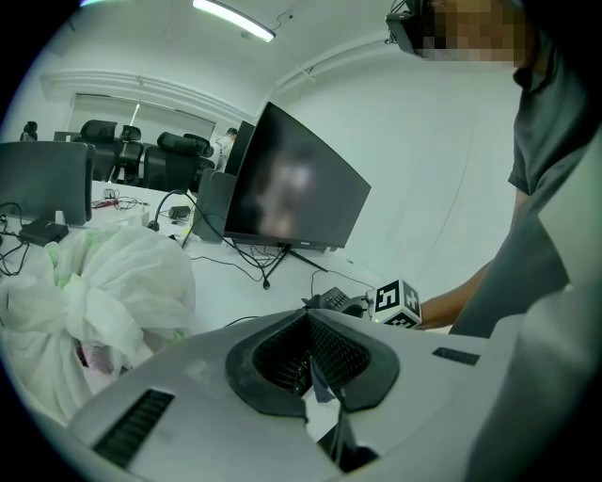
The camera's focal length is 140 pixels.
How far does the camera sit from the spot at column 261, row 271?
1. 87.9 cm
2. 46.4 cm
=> 2
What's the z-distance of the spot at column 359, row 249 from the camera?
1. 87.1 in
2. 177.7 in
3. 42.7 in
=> 3
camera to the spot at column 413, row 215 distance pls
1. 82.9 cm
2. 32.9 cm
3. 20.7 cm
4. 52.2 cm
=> 1
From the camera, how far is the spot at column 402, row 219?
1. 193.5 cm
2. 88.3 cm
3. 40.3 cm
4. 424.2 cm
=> 2
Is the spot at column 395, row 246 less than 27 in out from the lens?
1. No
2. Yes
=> 1
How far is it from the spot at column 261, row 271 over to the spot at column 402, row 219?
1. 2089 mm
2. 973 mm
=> 2
